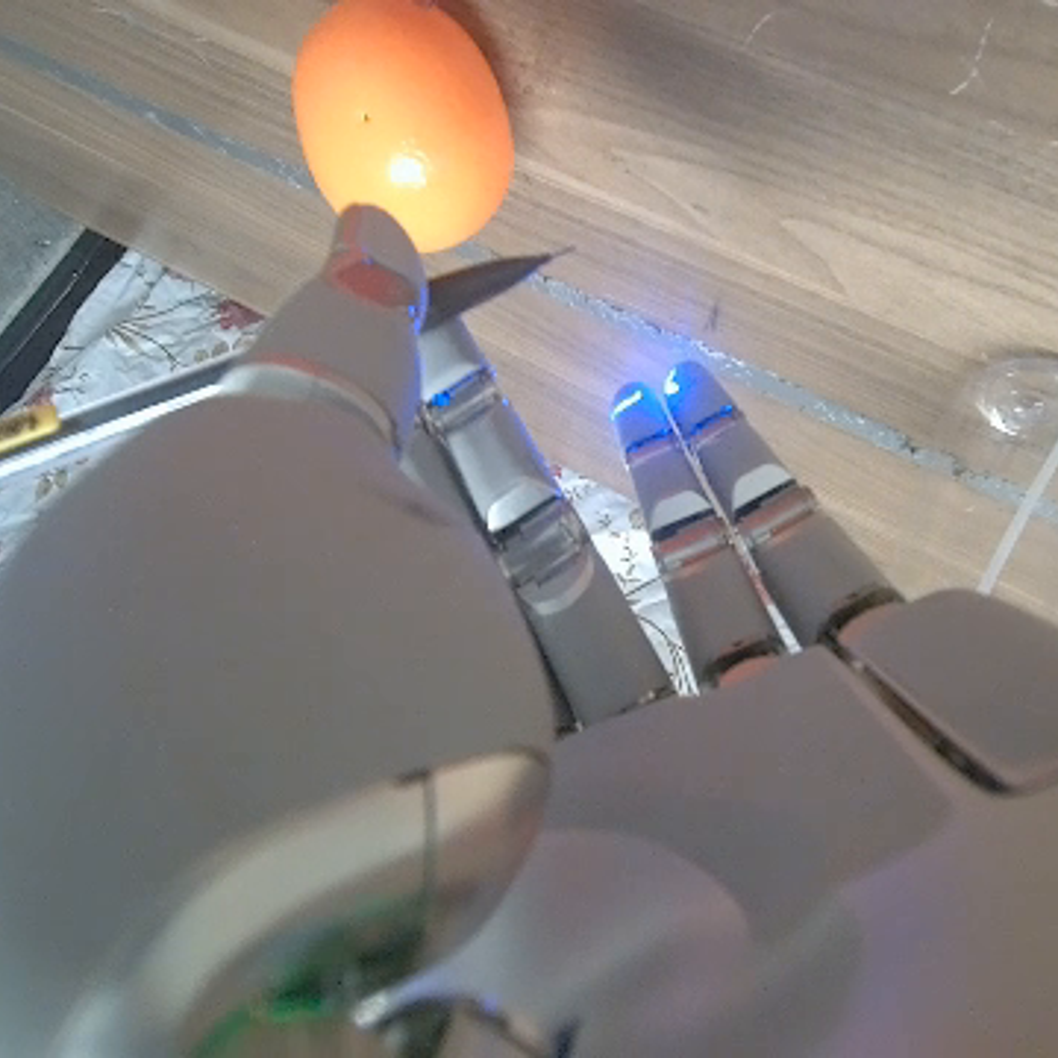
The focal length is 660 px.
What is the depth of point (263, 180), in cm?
41.5
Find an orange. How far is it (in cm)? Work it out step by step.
Location: (398, 104)
Endpoints: (303, 143), (502, 103)
Apparent size = √((502 − 303)² + (143 − 103)²) = 203 px
Actual size ≈ 6.9 cm
Distance = focal length × actual size / apparent size = 660 × 6.9 / 203 = 22.4 cm
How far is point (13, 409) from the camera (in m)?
0.659
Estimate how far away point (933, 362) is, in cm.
27.0
